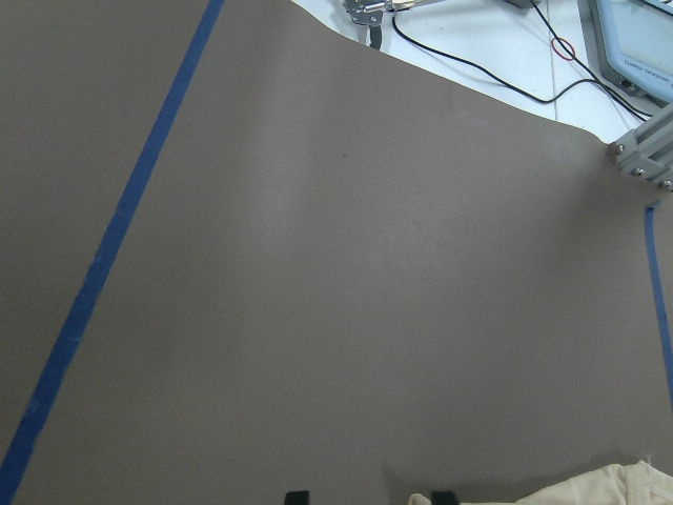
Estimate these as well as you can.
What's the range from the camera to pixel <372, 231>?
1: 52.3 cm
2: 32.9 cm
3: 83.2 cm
2: 32.9 cm

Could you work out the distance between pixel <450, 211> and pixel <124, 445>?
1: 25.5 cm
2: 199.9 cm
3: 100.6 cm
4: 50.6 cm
1: 25.5 cm

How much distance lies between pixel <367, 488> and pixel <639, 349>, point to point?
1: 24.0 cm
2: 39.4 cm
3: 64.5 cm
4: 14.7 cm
1: 24.0 cm

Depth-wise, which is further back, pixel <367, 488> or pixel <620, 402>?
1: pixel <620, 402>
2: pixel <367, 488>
1: pixel <620, 402>

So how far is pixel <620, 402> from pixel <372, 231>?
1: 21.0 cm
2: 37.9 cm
1: 21.0 cm

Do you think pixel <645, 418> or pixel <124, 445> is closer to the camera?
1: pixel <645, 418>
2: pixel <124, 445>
2: pixel <124, 445>

